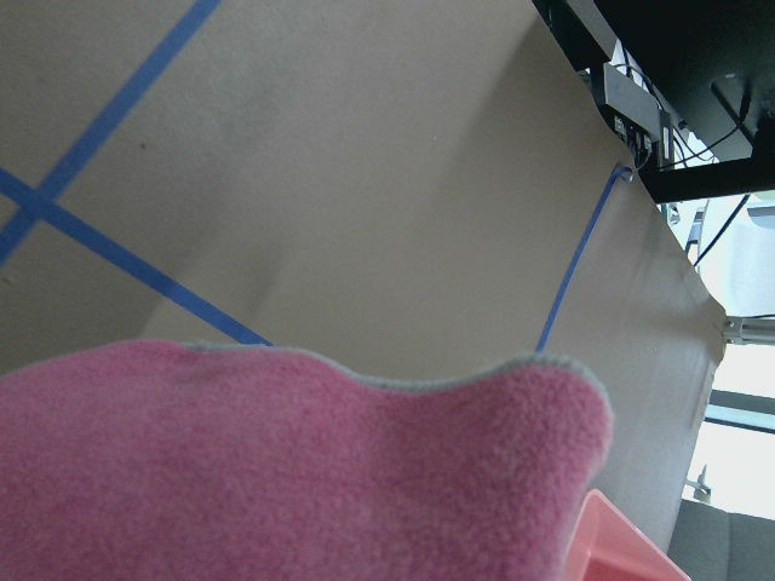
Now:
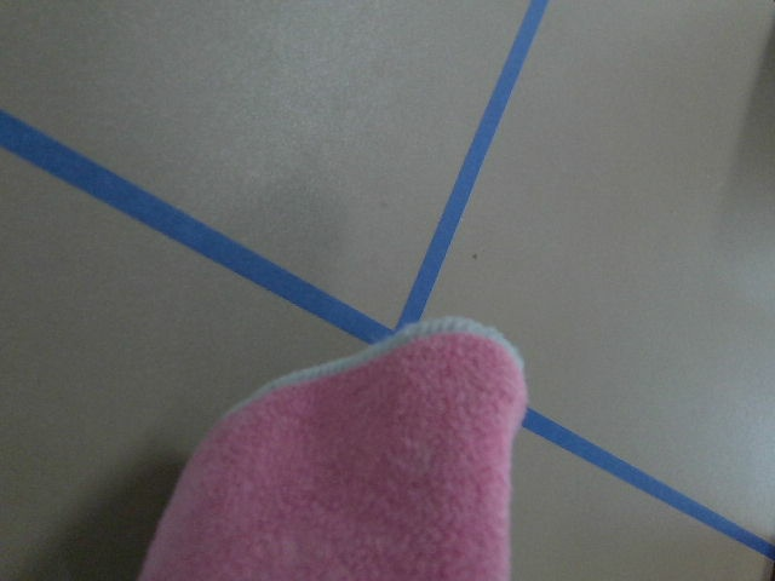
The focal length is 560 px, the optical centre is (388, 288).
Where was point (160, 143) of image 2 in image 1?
out of view
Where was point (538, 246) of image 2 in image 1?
[221, 155]
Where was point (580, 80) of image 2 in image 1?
[293, 25]
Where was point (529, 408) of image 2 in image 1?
[190, 293]
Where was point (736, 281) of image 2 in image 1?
[457, 238]
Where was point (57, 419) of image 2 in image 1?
out of view
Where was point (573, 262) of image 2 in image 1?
[262, 178]
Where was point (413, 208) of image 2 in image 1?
[75, 89]
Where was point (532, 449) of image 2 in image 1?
[188, 329]
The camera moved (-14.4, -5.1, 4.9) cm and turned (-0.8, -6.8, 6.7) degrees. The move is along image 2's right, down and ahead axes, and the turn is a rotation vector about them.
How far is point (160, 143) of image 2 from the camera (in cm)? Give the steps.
Match in image 1: out of view, so can't triangulate
Depth by eye ≈ 19.0 cm
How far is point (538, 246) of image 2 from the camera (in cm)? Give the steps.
Match in image 1: (221, 155)
Lens distortion: small
Without the rotation = (221, 155) rotated by (0.8, 6.8, -6.7) degrees = (276, 167)
Disparity in x = 276 − 538 = -262 px
Pixels from centre = 276 − 388 = -112 px
Depth = (focal length × move right − pixels from centre × move ahead) ÷ disparity = (560 × (-14.4) − (-112) × 4.9) ÷ (-262) = (-8064 − (-548.8)) ÷ (-262) = -7515.2 ÷ (-262) = 28.7 cm
